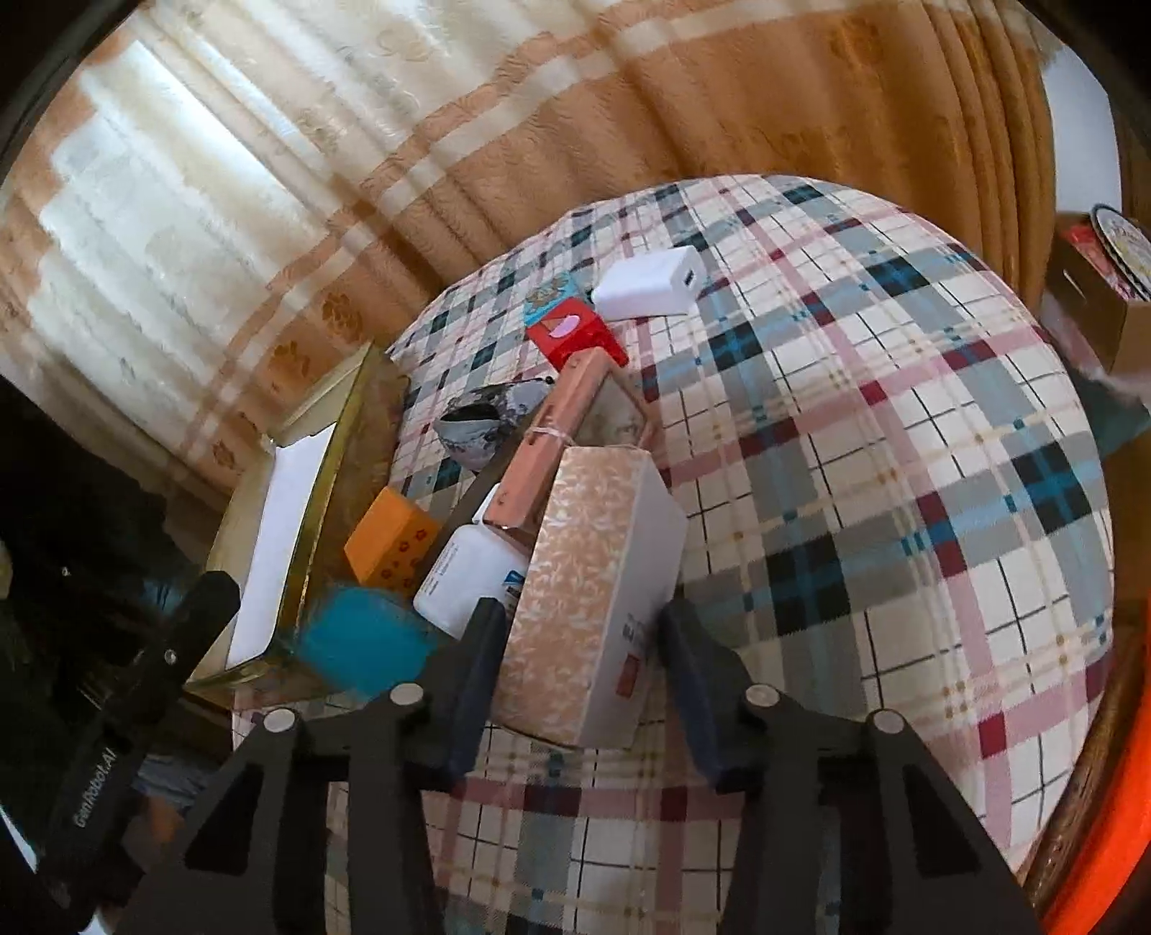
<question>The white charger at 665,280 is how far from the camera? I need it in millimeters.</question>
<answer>193 mm</answer>
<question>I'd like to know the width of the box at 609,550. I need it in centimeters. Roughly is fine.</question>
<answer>3 cm</answer>
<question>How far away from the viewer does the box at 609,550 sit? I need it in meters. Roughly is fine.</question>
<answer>0.10 m</answer>
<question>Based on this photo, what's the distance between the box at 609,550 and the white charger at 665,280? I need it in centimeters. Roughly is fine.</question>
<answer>15 cm</answer>
